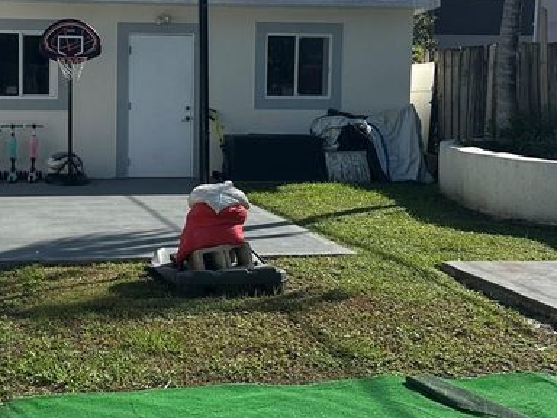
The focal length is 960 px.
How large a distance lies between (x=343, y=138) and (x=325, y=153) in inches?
13.9

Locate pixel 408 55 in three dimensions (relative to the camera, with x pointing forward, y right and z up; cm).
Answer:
(1600, 209, 250)

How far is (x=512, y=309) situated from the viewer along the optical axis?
703 centimetres

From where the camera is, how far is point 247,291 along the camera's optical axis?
23.7 feet

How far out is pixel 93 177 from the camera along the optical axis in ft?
47.0

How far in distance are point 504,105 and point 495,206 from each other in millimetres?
2239

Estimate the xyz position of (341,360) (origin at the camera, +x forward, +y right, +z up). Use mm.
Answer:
(5701, 348, -865)

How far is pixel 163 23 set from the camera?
14432 mm

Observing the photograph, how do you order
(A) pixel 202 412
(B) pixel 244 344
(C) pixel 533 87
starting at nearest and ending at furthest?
1. (A) pixel 202 412
2. (B) pixel 244 344
3. (C) pixel 533 87

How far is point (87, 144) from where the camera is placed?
1432cm

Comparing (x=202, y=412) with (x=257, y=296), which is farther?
(x=257, y=296)

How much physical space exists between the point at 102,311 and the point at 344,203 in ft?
19.6

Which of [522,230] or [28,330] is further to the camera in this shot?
[522,230]

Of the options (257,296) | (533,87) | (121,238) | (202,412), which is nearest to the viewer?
(202,412)

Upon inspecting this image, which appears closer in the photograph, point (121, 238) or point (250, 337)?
point (250, 337)

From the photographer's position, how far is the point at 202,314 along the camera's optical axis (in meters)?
6.61

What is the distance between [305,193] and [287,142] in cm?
184

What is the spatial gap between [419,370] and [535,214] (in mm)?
5975

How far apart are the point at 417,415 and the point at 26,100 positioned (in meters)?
10.3

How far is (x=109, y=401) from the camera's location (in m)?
4.85

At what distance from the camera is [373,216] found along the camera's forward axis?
11193mm

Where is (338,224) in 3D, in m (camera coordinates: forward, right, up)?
(10.60, 0.63, -0.16)

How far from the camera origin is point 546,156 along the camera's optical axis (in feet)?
39.1
